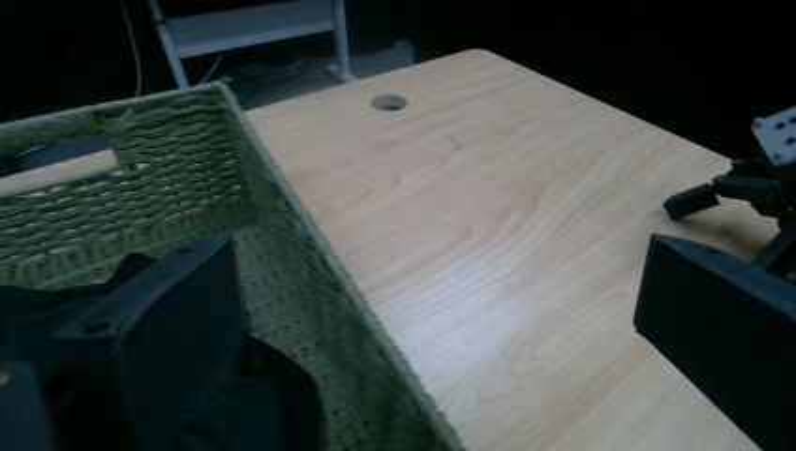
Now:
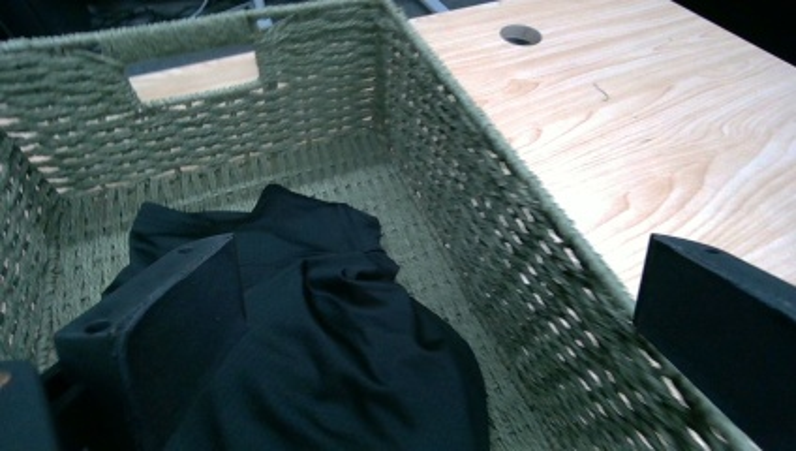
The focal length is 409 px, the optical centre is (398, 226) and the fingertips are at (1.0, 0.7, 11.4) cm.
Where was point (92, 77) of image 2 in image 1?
out of view
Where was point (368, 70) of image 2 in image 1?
[225, 145]
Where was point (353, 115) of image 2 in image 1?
[220, 185]
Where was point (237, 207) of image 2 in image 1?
[104, 280]
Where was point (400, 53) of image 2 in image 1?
[236, 130]
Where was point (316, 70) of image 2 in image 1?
[173, 150]
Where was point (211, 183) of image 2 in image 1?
[81, 261]
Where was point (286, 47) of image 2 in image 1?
[138, 133]
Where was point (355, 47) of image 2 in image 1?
[206, 127]
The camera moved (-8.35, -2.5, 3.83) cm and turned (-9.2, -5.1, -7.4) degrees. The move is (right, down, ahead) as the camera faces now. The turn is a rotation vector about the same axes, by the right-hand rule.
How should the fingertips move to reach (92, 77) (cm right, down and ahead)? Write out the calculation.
Same point in image 1: out of view, so can't triangulate
Depth: about 23.7 cm
Right of the camera: about -17.9 cm
Down from the camera: about -8.7 cm
From the fingertips = (right, down, depth) - fingertips = (-17.9, -8.7, 23.7) - (1.0, 0.7, 11.4) = (-18.9, -9.4, 12.3) cm
Is that point where the fingertips would close? no
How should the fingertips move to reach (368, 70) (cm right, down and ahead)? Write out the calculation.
Same point in image 1: (225, 145)
Lens distortion: small
Without the rotation = (225, 145) rotated by (9.2, 5.1, 7.4) degrees = (275, 58)
Disparity in x = 275 - 368 = -93 px
Pixels from centre = 275 - 398 = -123 px
Depth = (focal length * move right - pixels from centre * move ahead) / disparity = (409 * (-8.35) - (-123) * 3.83) / (-93) = (-3415.15 - (-471.09)) / (-93) = -2944.06 / (-93) = 31.7 cm
Right of the camera = (x - centre x) * depth / focal length = (368 - 398) * 31.7 / 409 = -2.3 cm
Down from the camera = (y - centre y) * depth / focal length = (70 - 226) * 31.7 / 409 = -12.1 cm
From the fingertips = (right, down, depth) - fingertips = (-2.3, -12.1, 31.7) - (1.0, 0.7, 11.4) = (-3.3, -12.8, 20.3) cm
Is that point where the fingertips would close? no
